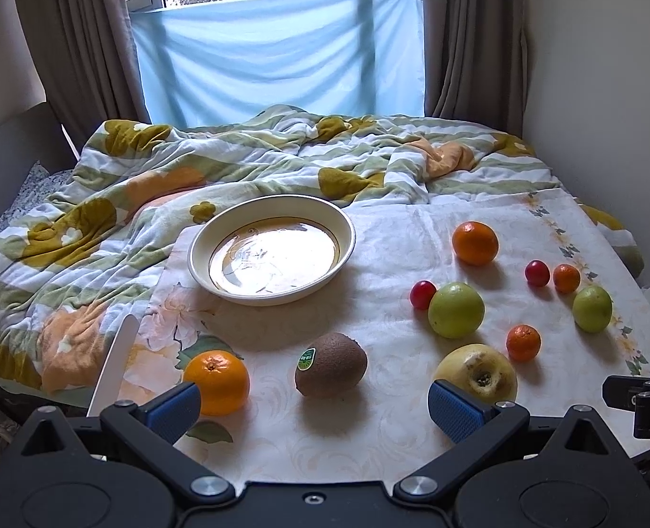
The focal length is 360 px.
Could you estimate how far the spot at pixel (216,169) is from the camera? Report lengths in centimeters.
Approximately 96.6cm.
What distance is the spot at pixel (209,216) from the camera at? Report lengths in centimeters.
I'd say 81.5cm.
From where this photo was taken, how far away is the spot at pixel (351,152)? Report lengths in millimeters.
About 1082mm from the camera.
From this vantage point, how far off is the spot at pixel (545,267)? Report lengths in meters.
I'd estimate 0.360m.
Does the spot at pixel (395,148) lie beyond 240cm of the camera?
No
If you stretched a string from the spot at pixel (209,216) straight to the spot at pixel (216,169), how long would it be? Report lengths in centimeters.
Estimated: 22.3cm.
